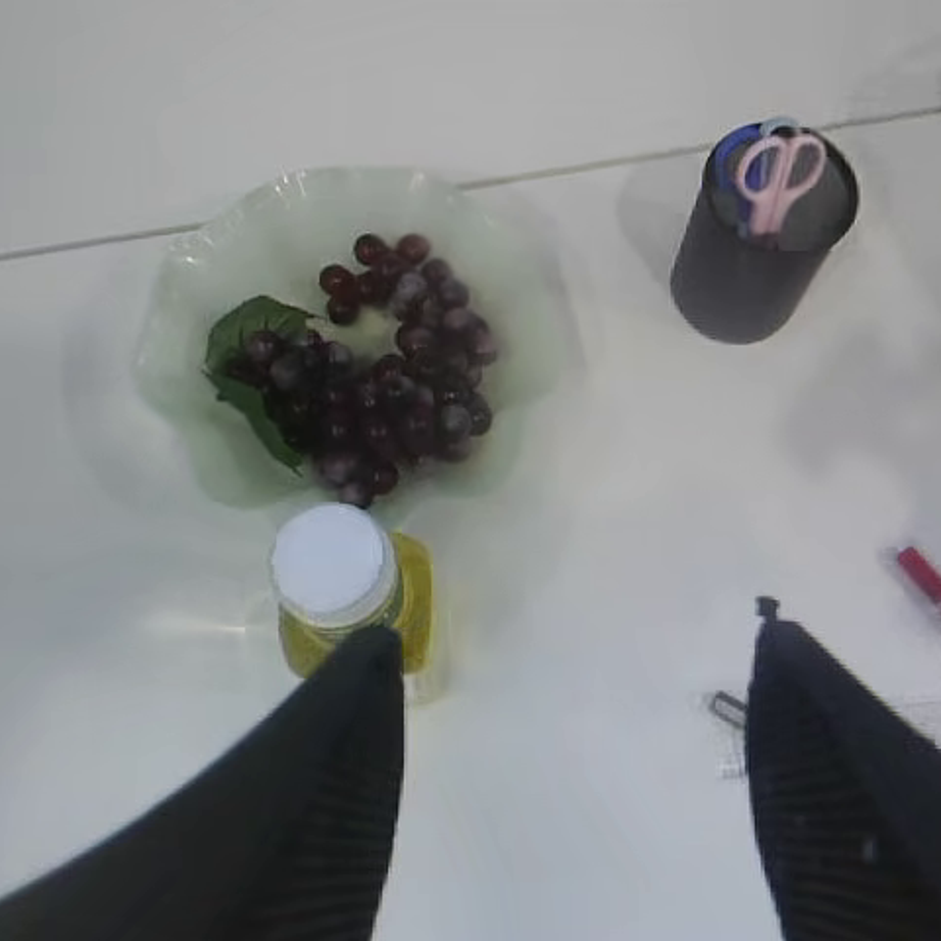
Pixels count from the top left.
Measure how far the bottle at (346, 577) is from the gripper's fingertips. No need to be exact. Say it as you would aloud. Two hundred eleven millimetres
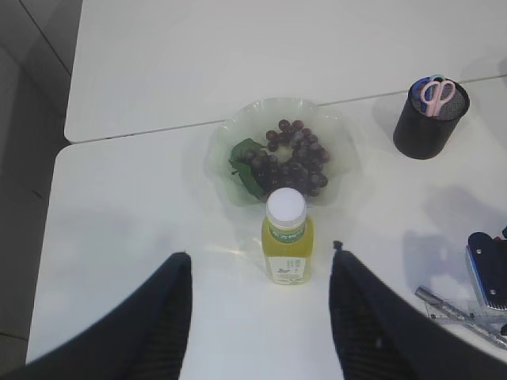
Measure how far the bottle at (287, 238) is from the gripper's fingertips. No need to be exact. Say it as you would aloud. Three hundred millimetres
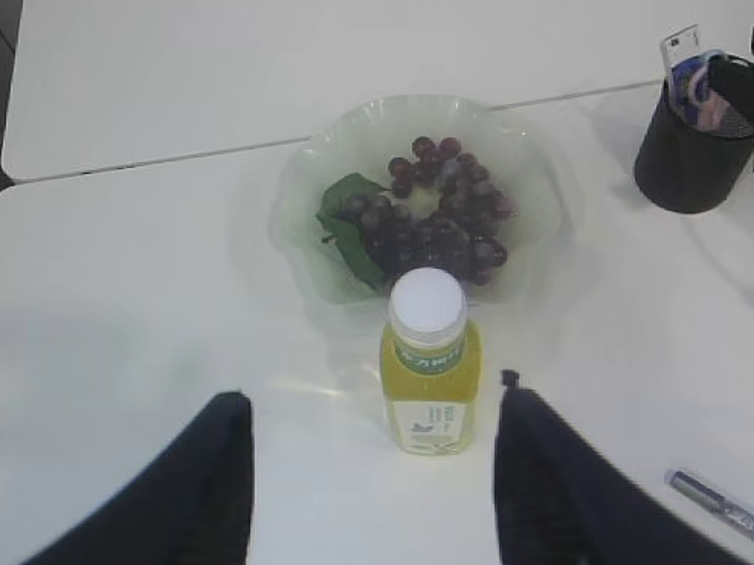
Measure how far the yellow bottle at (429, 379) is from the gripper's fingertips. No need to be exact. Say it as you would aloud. Three hundred seventeen millimetres
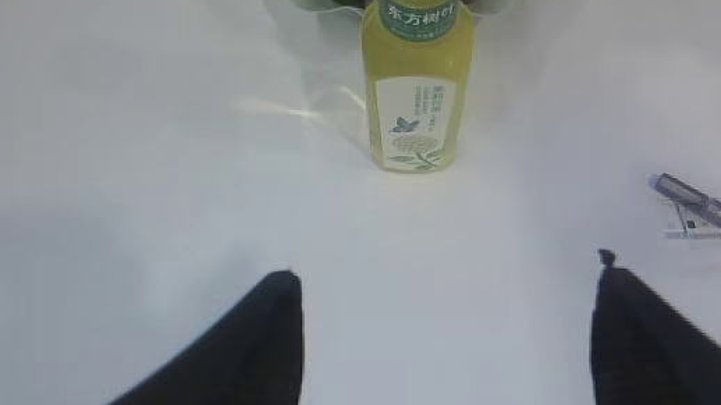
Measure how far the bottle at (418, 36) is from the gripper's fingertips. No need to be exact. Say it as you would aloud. Two hundred thirty-six millimetres
